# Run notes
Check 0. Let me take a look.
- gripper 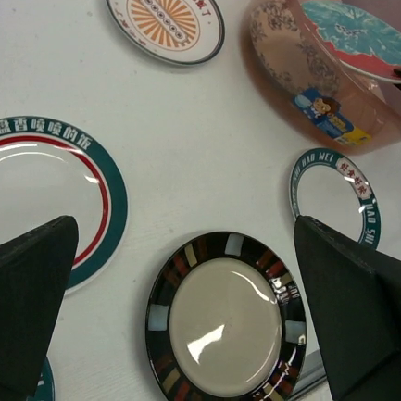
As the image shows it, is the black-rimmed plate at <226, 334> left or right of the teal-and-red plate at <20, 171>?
Right

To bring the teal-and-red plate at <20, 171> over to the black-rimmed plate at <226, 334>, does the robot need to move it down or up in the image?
Down

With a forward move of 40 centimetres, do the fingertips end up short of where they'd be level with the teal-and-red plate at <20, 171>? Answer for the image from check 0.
No

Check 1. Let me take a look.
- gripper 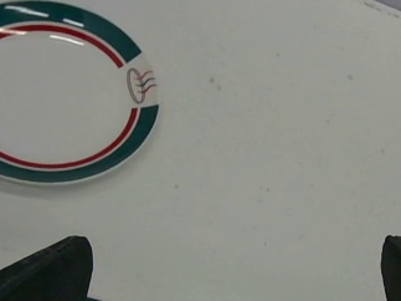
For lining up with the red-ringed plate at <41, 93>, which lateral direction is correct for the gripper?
Left

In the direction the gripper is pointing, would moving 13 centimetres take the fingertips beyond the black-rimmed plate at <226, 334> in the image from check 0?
Yes

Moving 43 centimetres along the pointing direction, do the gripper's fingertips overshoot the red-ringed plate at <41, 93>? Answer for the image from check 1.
Yes

